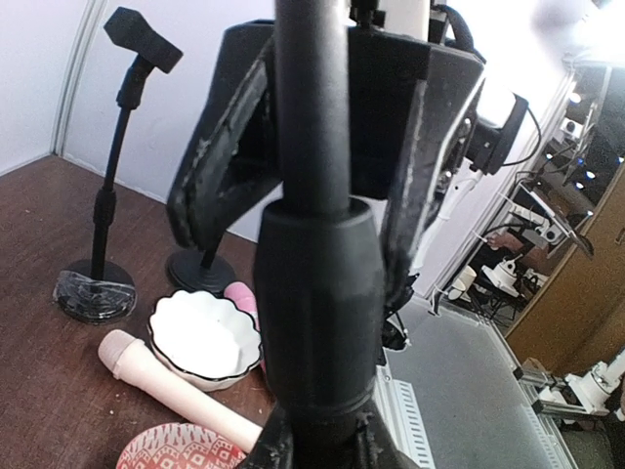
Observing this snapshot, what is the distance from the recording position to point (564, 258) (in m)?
2.39

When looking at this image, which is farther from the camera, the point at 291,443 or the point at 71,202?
the point at 71,202

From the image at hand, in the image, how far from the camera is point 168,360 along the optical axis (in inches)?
11.64

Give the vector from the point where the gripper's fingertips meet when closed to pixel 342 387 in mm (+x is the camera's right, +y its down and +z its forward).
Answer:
(3, -26, -36)

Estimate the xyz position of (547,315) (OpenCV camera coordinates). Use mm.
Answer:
(2001, 628, 2396)

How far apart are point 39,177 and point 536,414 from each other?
1161mm

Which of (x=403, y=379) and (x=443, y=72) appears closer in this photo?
(x=443, y=72)

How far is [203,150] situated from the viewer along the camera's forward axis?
2.81 inches

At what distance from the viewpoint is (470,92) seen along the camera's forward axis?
3.24 inches

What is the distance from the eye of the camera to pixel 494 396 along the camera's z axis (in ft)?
1.87

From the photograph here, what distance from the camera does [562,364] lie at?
7.109 ft

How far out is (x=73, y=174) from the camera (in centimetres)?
53.8

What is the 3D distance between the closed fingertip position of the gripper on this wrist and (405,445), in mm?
381

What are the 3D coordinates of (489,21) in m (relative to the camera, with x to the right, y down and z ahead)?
(0.360, -0.475, 0.528)

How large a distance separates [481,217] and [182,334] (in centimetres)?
68.6

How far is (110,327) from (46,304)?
0.299ft

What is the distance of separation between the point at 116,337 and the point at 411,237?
0.32 m

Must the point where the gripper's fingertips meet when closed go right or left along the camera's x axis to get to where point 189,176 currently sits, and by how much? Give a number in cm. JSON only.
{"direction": "left", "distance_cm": 3.0}

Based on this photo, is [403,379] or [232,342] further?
[403,379]

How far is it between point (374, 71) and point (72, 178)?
67.7 cm

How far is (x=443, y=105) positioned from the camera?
0.08m

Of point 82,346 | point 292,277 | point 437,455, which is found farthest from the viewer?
point 437,455

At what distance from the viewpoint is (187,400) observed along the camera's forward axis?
0.28 metres

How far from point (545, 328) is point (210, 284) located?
295.5 centimetres

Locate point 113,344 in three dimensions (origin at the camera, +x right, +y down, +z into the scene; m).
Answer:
(-0.206, 0.100, 0.272)

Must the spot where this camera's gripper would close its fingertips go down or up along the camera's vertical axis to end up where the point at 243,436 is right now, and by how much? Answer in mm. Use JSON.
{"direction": "down", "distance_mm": 135}

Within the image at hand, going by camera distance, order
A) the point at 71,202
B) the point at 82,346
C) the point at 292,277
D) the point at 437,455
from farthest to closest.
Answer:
the point at 71,202 > the point at 437,455 > the point at 82,346 > the point at 292,277
